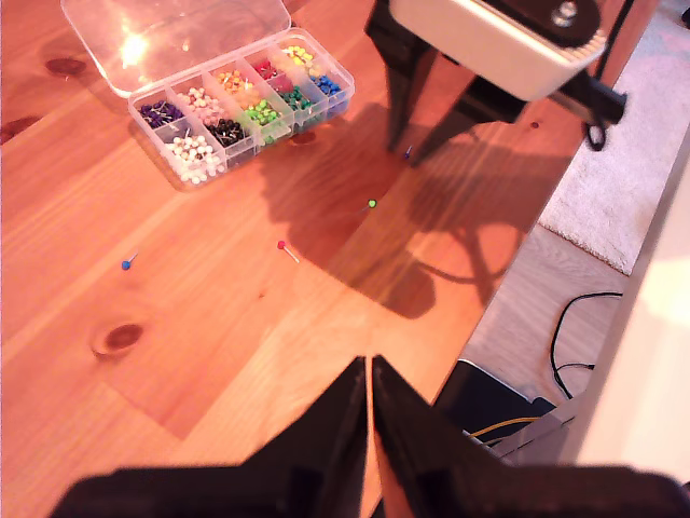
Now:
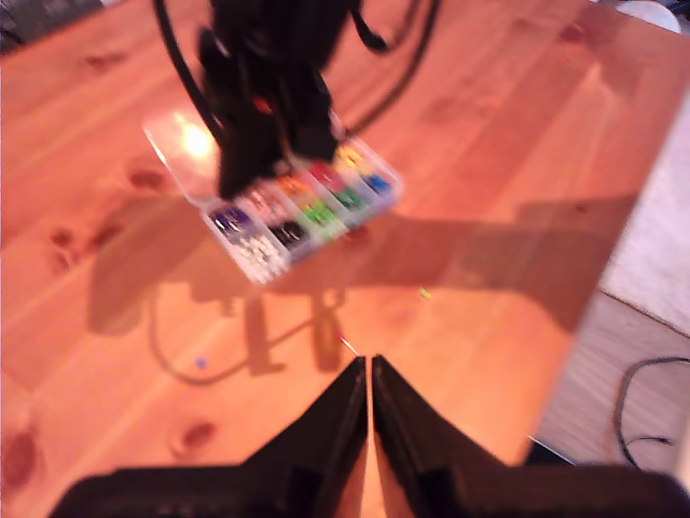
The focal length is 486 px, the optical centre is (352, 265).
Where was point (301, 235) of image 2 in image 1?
[240, 135]
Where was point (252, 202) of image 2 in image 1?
[186, 96]
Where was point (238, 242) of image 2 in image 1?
[169, 137]
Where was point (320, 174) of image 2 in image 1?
[264, 70]
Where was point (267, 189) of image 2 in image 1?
[204, 83]
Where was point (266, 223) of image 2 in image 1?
[201, 120]
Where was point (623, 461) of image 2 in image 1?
[554, 385]
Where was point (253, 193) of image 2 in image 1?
[188, 87]
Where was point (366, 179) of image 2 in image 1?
[315, 80]
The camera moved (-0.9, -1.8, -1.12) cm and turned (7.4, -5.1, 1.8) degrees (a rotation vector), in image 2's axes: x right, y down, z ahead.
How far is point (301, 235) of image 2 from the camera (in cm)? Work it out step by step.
In image 1: (240, 135)
Lens distortion: small
Corrected for the turn = (240, 135) rotated by (-7.4, 5.1, -1.8) degrees = (284, 205)
Parallax in y = 205 - 235 = -30 px
Pixels from centre = 205 - 265 = -60 px
Depth = (focal length · move down - pixels from centre · move ahead) / parallax = (486 · (-1.8) - (-60) · (-1.12)) / (-30) = (-874.8 - 67.2) / (-30) = -942 / (-30) = 31.4 cm
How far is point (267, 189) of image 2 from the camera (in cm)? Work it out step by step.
In image 1: (204, 83)
Lens distortion: small
Corrected for the turn = (204, 83) rotated by (-7.4, 5.1, -1.8) degrees = (250, 159)
Parallax in y = 159 - 189 = -30 px
Pixels from centre = 159 - 265 = -106 px
Depth = (focal length · move down - pixels from centre · move ahead) / parallax = (486 · (-1.8) - (-106) · (-1.12)) / (-30) = (-874.8 - 118.72) / (-30) = -993.52 / (-30) = 33.1 cm
